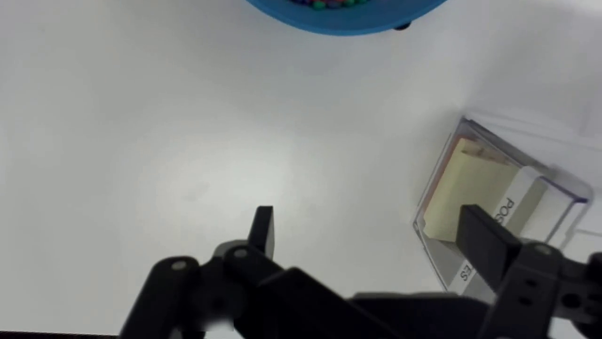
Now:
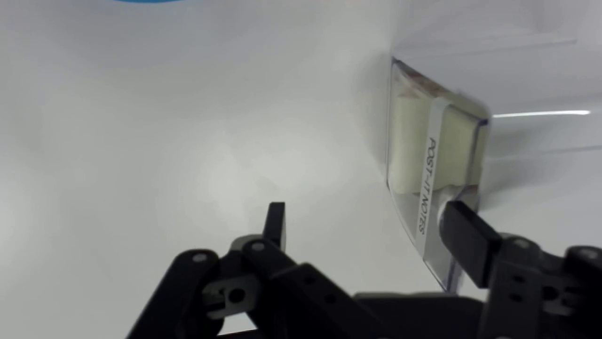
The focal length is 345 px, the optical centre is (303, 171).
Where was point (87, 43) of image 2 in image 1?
[199, 25]
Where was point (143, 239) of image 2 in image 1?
[169, 222]
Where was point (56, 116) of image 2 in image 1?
[138, 82]
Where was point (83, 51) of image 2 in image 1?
[192, 30]
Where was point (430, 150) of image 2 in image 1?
[503, 209]
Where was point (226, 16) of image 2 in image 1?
[334, 40]
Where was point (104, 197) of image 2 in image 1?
[149, 171]
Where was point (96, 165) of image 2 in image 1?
[155, 139]
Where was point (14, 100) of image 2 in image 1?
[105, 55]
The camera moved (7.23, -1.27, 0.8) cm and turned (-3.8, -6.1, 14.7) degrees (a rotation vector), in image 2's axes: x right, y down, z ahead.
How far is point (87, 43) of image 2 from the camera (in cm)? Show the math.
Match in image 1: (199, 25)
Lens distortion: small
Corrected for the turn = (199, 25) rotated by (3.8, 6.1, -14.7) degrees = (199, 29)
Shift in x = 199 − 87 = 112 px
Pixels from centre = 199 − 303 = -104 px
Depth = (focal length × move right − pixels from centre × move ahead) / shift = (345 × 7.23 − (-104) × 0.8) / 112 = (2494.35 − (-83.2)) / 112 = 2577.55 / 112 = 23.0 cm
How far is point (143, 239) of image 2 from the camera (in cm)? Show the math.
Match in image 1: (169, 222)
Lens distortion: small
Corrected for the turn = (169, 222) rotated by (3.8, 6.1, -14.7) degrees = (224, 224)
Shift in x = 224 − 143 = 81 px
Pixels from centre = 224 − 303 = -79 px
Depth = (focal length × move right − pixels from centre × move ahead) / shift = (345 × 7.23 − (-79) × 0.8) / 81 = (2494.35 − (-63.2)) / 81 = 2557.55 / 81 = 31.6 cm
